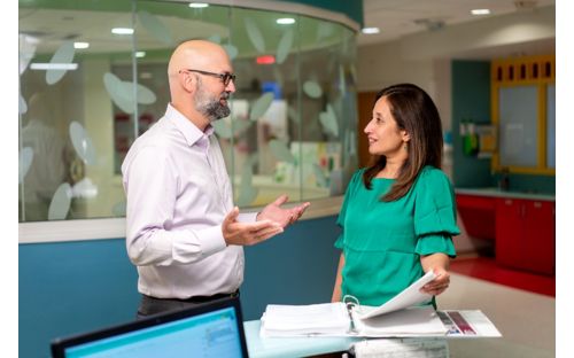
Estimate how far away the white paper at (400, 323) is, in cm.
214.8
